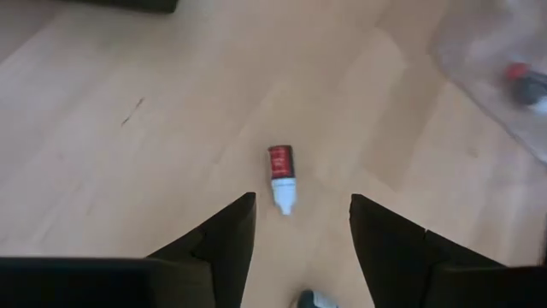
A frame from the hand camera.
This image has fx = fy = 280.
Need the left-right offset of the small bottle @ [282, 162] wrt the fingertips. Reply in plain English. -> The left-right offset of the small bottle @ [282, 162] with respect to the end effector is 0.6cm to the left.
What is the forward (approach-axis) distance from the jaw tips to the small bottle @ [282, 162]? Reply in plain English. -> The gripper's remaining advance to be level with the small bottle @ [282, 162] is 8.9cm.
